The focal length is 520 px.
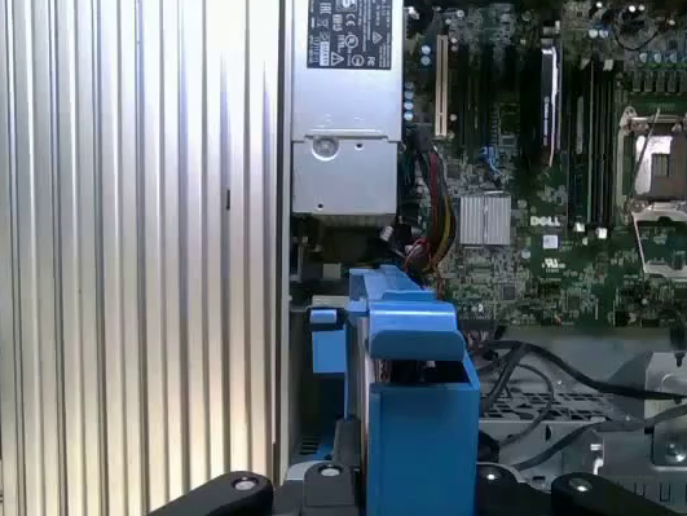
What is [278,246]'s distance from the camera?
309mm

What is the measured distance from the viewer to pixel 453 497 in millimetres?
100

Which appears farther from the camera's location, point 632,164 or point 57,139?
point 57,139

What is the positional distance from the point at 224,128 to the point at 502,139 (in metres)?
0.25

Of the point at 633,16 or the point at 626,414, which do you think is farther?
the point at 633,16

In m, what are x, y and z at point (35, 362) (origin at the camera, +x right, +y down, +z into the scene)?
(-0.290, 0.099, 0.479)

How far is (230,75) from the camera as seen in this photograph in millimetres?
483

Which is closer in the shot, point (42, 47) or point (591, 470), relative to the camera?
point (591, 470)

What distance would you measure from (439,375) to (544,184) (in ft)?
1.28

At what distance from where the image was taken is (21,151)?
483 millimetres

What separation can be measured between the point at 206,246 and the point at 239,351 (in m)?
0.10

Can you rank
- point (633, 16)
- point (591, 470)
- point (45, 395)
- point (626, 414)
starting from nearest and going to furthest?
1. point (591, 470)
2. point (626, 414)
3. point (633, 16)
4. point (45, 395)

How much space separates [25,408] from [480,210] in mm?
458

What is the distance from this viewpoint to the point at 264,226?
477mm

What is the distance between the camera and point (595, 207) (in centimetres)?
43.3

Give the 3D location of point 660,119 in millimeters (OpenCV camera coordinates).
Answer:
(277, -121, 445)

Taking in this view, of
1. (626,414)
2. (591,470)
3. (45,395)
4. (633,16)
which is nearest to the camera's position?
(591,470)

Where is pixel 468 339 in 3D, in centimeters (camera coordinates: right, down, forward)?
(11.0, 7.1, 44.4)

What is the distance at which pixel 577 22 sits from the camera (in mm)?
441

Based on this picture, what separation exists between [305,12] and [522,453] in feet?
1.10

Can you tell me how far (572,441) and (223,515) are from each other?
328 mm

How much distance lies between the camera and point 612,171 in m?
0.44

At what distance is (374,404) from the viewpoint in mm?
99
